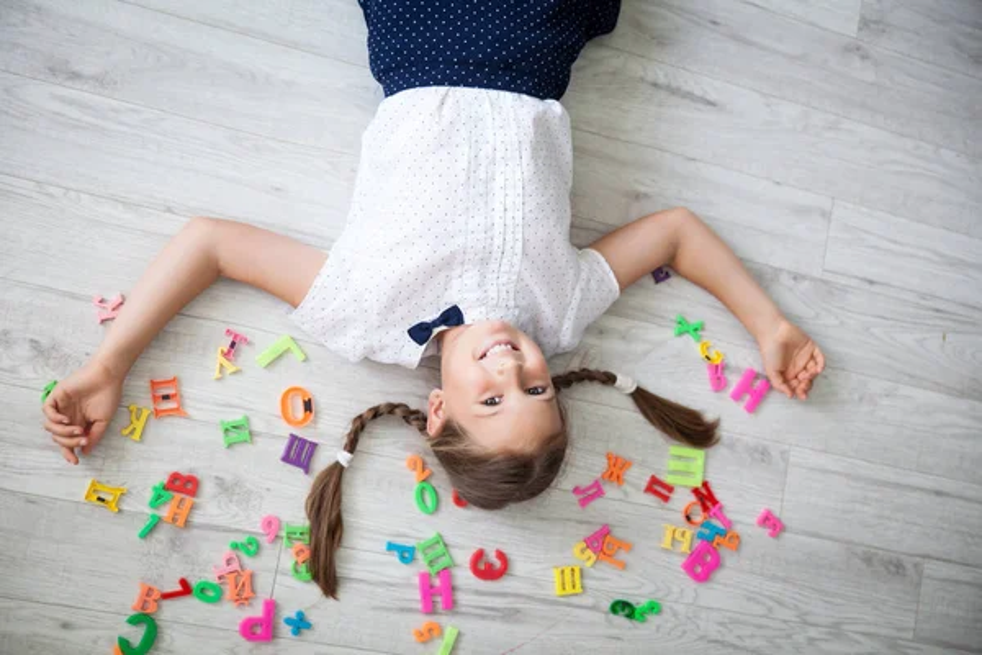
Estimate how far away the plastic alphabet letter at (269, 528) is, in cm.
118.5
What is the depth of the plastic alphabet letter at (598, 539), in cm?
128.1
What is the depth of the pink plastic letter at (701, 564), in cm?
131.5
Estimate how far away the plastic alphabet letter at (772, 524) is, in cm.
135.1
